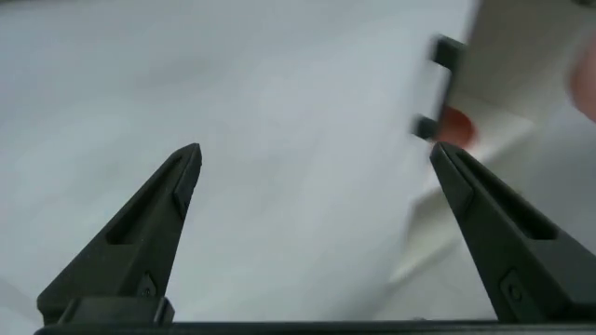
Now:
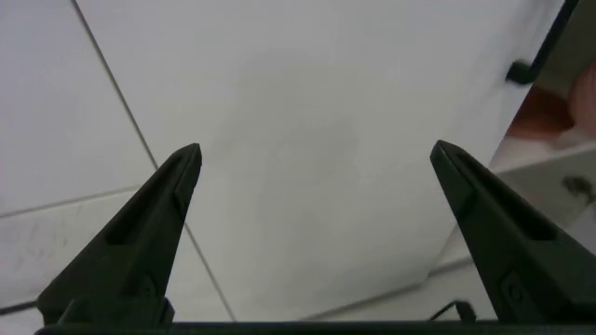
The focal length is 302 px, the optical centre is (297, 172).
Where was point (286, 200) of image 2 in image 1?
[225, 317]
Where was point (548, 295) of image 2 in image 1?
on the gripper
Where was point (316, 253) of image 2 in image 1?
out of view
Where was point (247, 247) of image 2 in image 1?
out of view
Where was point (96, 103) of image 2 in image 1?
out of view
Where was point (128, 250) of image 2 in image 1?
on the gripper
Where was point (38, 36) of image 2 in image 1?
out of view
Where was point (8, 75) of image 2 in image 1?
out of view
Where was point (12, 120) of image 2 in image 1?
out of view
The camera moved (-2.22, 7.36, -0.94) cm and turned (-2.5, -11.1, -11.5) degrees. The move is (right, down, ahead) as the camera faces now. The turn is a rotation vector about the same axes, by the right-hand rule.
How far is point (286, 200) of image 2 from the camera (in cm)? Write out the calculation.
In image 1: (225, 317)
Lens distortion: small
With the camera's turn undone = (225, 317) rotated by (2.5, 11.1, 11.5) degrees = (261, 286)
Parallax in y = 286 - 200 = 86 px
Pixels from centre = 286 - 172 = 114 px
Depth = (focal length × move down - pixels from centre × move ahead) / parallax = (302 × 7.36 - 114 × (-0.94)) / 86 = (2222.72 - (-107.16)) / 86 = 2329.88 / 86 = 27.1 cm
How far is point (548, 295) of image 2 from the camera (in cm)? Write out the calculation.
In image 1: it moves with the camera, so can't triangulate
Estimated depth ≈ 6.7 cm
